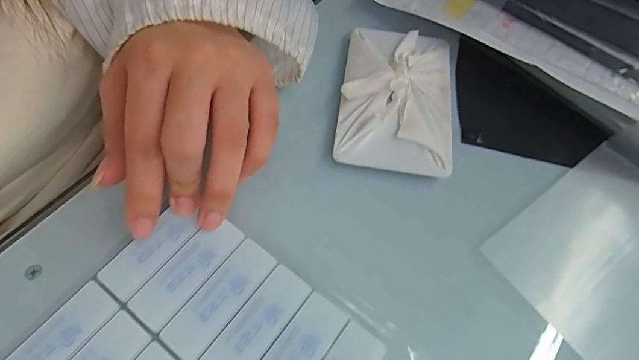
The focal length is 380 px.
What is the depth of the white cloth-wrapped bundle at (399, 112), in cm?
24.3
